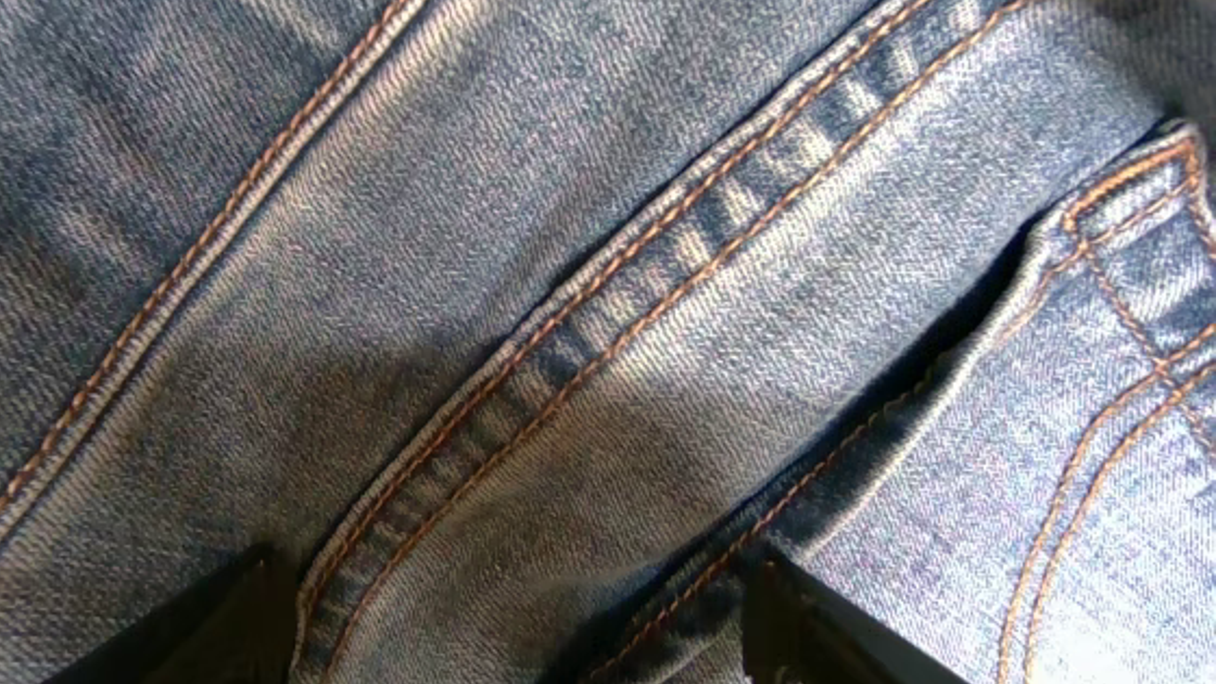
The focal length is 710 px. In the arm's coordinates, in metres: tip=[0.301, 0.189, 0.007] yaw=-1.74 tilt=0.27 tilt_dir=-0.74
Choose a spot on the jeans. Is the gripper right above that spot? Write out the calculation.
Jeans: at (504, 270)
Spot straight below the gripper: (514, 572)
Offset right in the image ~ -0.001 m
Offset up in the image ~ 0.041 m
Image right, in the arm's axes = (cos(yaw), sin(yaw)) = (cos(-1.74), sin(-1.74)) = (-0.168, -0.986)
Image up, in the arm's axes = (-sin(yaw), cos(yaw)) = (0.986, -0.168)
Move = offset right * image right + offset up * image up = -0.001 * (-0.168, -0.986) + 0.041 * (0.986, -0.168) = (0.041, -0.006) m
New position = tip + move = (0.301, 0.189) + (0.041, -0.006) = (0.342, 0.183) m
Length of the move = sqrt(0.041**2 + (-0.006)**2) = 0.041 m
Lined up (within 0.02 m)? 0.041 >= 0.02, so no
